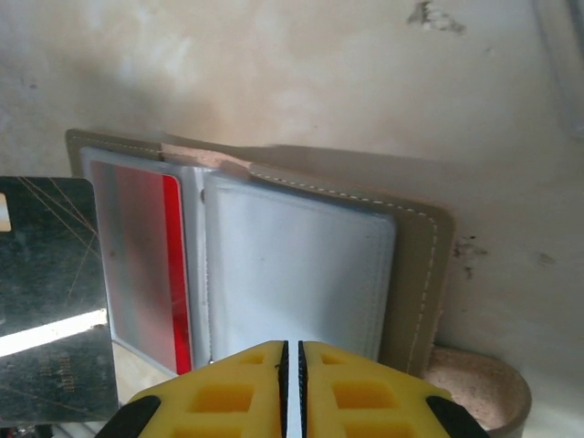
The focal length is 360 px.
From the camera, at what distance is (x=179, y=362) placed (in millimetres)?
146

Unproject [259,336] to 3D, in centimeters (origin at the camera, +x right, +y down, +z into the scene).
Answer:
(-1.1, 3.7, 11.8)

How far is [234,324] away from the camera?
122mm

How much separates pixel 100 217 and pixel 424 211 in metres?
0.13

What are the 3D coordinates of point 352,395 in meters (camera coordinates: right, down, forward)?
(0.012, 0.035, 0.072)

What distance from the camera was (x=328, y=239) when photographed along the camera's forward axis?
97 millimetres

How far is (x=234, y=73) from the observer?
10.9 cm

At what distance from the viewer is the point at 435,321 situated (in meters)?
0.09

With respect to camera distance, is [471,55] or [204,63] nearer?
[471,55]

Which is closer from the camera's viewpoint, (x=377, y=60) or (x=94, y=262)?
(x=377, y=60)

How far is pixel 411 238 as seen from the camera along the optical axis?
9.1 centimetres

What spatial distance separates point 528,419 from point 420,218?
0.194 ft

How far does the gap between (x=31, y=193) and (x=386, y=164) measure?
0.10 metres

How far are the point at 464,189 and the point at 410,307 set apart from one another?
33 mm

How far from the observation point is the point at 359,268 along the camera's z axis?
0.10 m

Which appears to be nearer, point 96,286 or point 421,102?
point 421,102

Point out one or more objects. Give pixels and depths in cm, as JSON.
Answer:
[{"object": "black card", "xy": [55, 300], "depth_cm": 10.9}]

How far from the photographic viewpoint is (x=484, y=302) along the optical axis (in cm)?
8.9
